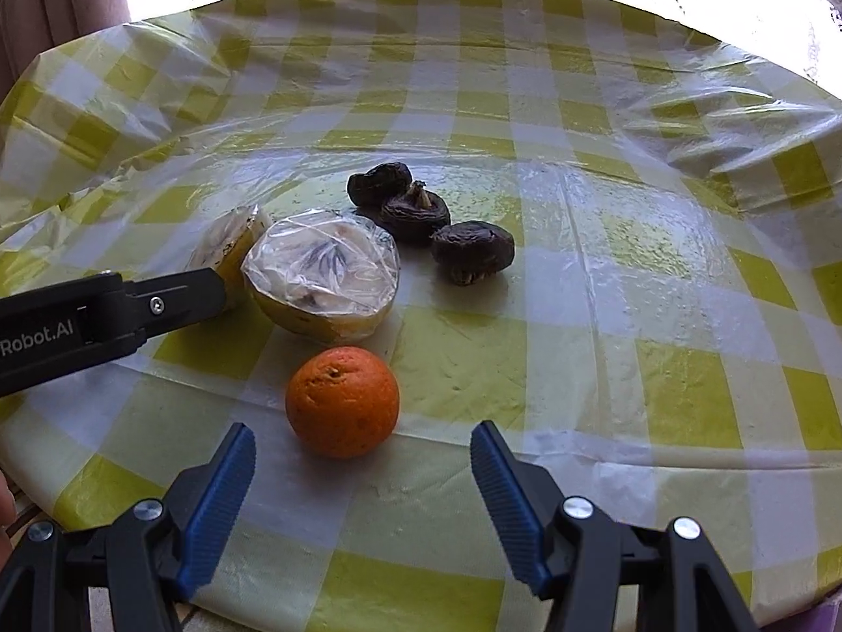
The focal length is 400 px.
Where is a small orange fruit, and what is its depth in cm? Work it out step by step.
Position in the image: (342, 399)
Edge pixels: (299, 437), (387, 367)
Apparent span = √((387 - 299)² + (437 - 367)²) = 112 px
Actual span ≈ 3.7 cm
Distance = focal length × actual span / apparent span = 400 × 3.7 / 112 = 13.2 cm
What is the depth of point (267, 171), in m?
0.302
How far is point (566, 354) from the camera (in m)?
0.159
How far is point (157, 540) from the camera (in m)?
0.066
